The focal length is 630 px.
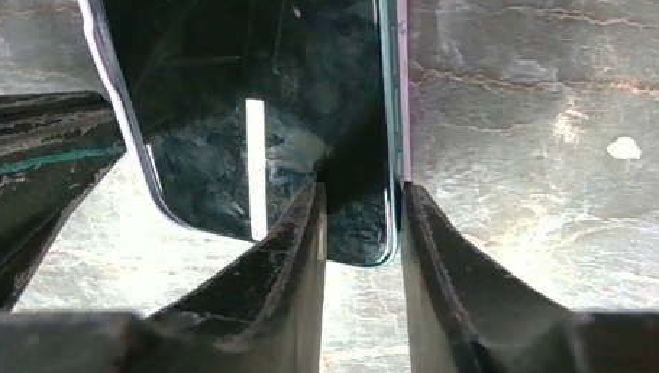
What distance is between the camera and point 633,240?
0.512 feet

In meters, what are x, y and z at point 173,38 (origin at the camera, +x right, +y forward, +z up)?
(-0.036, 0.145, 0.035)

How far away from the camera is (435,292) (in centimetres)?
8.5

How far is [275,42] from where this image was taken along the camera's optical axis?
137 millimetres

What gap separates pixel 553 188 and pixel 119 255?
147mm

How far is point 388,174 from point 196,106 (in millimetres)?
50

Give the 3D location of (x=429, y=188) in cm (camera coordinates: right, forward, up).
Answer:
(2.7, 16.5, 0.0)

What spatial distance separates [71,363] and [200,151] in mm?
132

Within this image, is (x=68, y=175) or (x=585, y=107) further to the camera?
(x=68, y=175)

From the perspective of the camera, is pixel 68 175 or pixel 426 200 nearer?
pixel 426 200

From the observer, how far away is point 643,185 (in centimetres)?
14.5

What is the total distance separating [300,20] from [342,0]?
0.036 feet

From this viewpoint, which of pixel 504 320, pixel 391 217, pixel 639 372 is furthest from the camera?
pixel 391 217

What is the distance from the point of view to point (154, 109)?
16.0 centimetres

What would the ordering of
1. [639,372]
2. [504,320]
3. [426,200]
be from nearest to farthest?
[639,372] → [504,320] → [426,200]

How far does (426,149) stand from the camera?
157 mm

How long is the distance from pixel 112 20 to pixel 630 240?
13.9 cm

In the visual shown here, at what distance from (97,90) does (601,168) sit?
5.37 inches

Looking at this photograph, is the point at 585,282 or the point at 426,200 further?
the point at 585,282

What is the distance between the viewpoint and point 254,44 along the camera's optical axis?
0.458 feet

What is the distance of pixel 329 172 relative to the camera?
15.4 cm

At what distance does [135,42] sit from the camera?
14.9 cm

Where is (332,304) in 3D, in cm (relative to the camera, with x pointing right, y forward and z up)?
(0.1, 20.5, -3.7)
